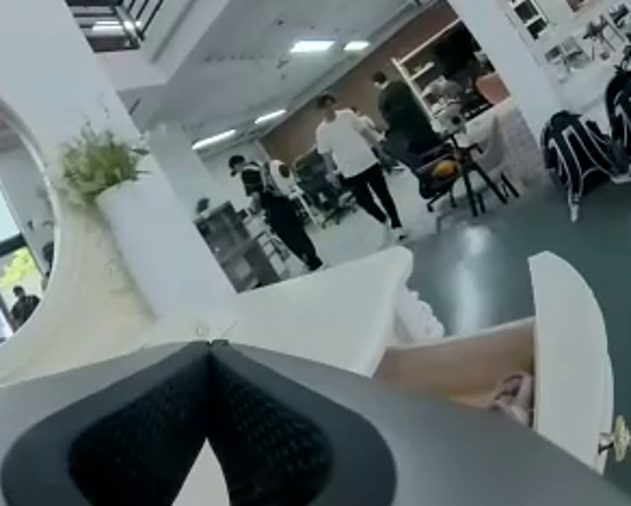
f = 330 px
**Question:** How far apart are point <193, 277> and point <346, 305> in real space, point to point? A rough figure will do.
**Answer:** 29 cm

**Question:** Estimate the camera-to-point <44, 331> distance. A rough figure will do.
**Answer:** 42 cm

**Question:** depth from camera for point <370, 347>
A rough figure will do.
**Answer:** 36 cm

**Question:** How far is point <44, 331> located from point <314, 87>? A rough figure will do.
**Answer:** 548 cm

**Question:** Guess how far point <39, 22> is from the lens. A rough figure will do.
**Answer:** 49 cm

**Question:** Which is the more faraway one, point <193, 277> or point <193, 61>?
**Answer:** Point <193, 61>

